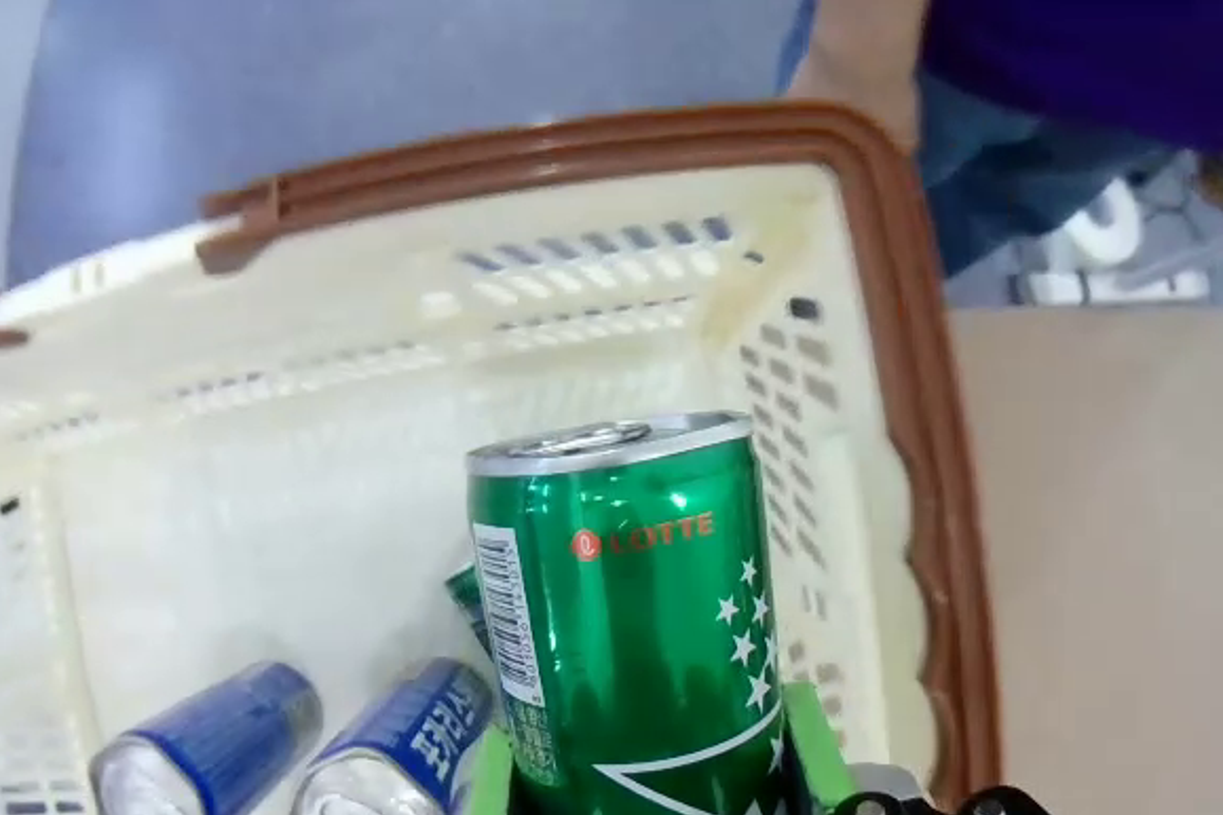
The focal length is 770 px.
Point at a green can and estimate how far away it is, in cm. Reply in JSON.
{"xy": [649, 687], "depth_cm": 10.6}
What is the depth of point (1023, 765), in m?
0.357
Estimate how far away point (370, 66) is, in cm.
120.6
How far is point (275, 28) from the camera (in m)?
1.193
